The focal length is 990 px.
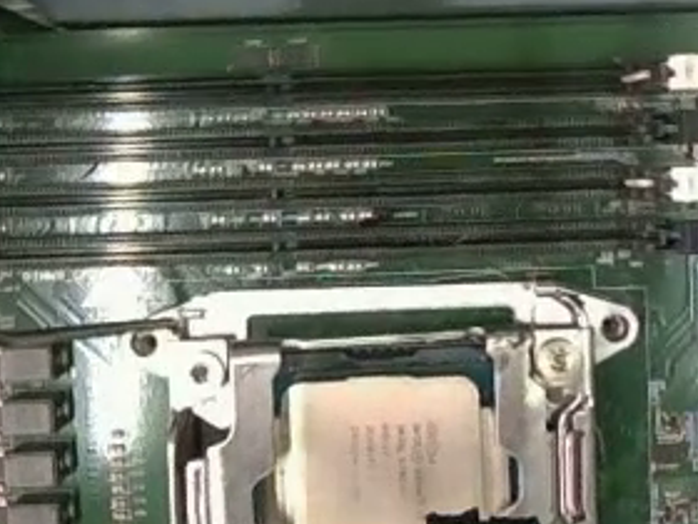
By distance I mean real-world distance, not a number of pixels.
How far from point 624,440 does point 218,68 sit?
0.112 m

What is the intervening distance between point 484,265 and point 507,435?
0.034 meters

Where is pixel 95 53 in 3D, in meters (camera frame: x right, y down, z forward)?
(-0.050, -0.042, 0.199)

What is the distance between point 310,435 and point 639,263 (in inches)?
2.93

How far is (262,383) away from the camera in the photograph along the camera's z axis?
19.8cm

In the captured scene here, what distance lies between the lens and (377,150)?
0.197m

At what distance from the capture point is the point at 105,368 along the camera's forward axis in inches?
8.12

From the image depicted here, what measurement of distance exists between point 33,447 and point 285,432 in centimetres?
5.1

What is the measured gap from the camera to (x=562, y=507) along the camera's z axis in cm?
19.9

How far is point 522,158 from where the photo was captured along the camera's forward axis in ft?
0.642

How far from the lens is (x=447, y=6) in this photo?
0.190 m

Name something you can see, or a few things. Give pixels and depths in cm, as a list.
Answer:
- cpu (372,472): 19.7 cm

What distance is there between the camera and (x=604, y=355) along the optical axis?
0.200 m

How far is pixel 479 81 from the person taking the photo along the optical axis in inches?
7.66

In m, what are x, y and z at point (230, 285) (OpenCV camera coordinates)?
(-0.023, 0.004, 0.203)
